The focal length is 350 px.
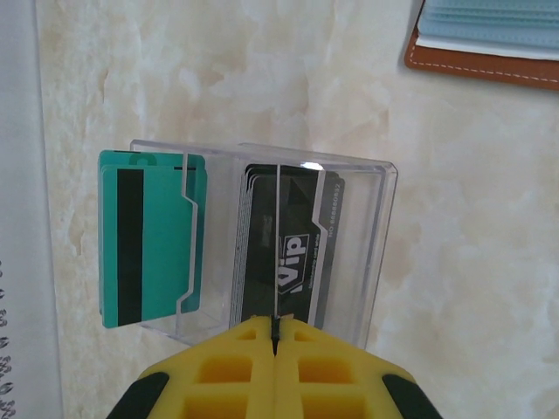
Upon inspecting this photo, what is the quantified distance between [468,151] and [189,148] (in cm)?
16.6

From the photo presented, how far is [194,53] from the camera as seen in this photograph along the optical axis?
8.89 inches

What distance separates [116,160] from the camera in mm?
164

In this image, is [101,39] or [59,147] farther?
[59,147]

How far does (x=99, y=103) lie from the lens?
0.964ft

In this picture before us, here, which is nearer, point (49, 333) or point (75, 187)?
point (75, 187)

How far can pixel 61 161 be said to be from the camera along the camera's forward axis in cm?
34.4

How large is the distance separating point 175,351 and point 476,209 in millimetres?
242

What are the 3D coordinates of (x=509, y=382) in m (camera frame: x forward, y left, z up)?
(0.148, -0.103, -0.074)

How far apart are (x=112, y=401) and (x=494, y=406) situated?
348mm

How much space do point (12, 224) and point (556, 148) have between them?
477 millimetres

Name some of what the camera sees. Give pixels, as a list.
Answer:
- clear box [383, 227]

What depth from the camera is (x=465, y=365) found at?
0.516 ft

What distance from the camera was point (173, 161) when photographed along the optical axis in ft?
0.588

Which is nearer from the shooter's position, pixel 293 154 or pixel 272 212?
pixel 272 212

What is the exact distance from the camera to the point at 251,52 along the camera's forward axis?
0.201 m

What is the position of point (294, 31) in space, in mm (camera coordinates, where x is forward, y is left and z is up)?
(184, -11, 97)

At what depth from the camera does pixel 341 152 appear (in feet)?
0.584
